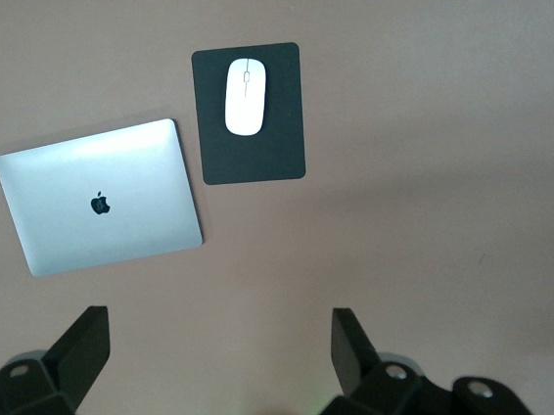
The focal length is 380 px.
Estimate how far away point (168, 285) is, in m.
0.649
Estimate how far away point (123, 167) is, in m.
0.606
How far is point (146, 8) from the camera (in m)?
0.571
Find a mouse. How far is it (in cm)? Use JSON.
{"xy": [246, 84], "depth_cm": 56.3}
